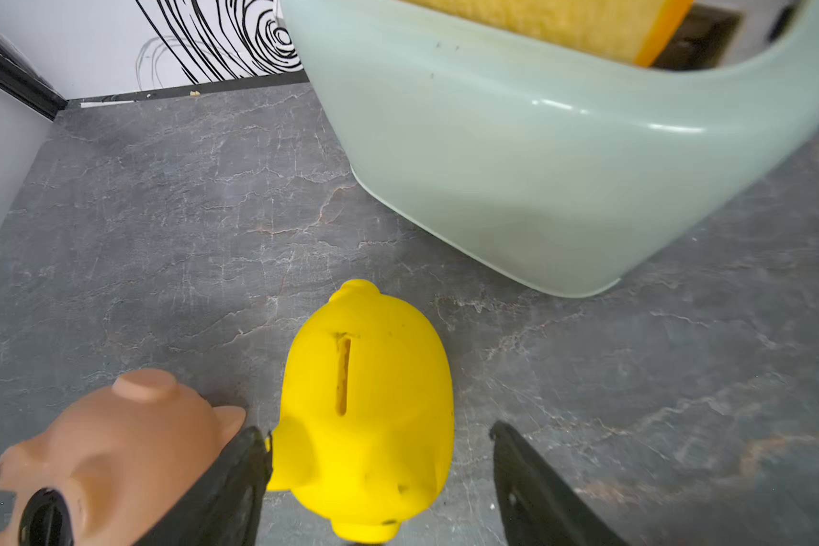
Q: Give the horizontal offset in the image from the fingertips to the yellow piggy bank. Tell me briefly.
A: 0.7cm to the left, roughly.
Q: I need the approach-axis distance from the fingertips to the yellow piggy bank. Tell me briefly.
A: Something like 3.0cm.
